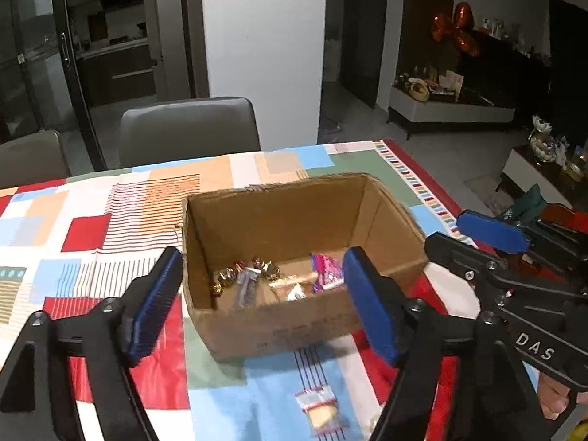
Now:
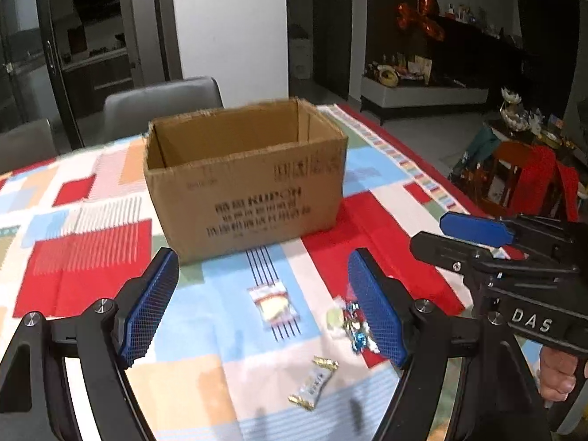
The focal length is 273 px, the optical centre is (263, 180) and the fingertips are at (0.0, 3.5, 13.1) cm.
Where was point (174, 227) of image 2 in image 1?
[220, 346]
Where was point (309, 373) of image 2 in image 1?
out of view
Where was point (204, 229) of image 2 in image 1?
[253, 344]
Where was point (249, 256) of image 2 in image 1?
[296, 355]
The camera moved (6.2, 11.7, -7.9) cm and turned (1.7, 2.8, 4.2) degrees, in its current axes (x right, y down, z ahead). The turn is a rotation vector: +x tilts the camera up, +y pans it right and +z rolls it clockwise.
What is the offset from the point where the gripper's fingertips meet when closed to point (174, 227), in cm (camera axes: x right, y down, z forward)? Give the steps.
Match in image 1: (220, 346)
Lens distortion: too large to triangulate
Depth by eye ≈ 30.0 cm
Right of the camera ≈ -10.2 cm
Down from the camera ≈ 5.5 cm
From the fingertips = (right, down, depth) - fingertips = (-10.2, 5.5, 30.0) - (0.0, 3.5, 13.1) = (-10.2, 2.0, 16.9) cm
Is that point where the fingertips would close? no
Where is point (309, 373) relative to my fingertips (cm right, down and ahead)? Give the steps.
Match in image 1: out of view, so can't triangulate
Depth by eye ≈ 22.3 cm
Right of the camera ≈ 4.7 cm
Down from the camera ≈ 19.6 cm
From the fingertips = (right, down, depth) - fingertips = (4.7, 19.6, 22.3) - (0.0, 3.5, 13.1) = (4.7, 16.1, 9.2) cm
Is that point where the fingertips would close? no
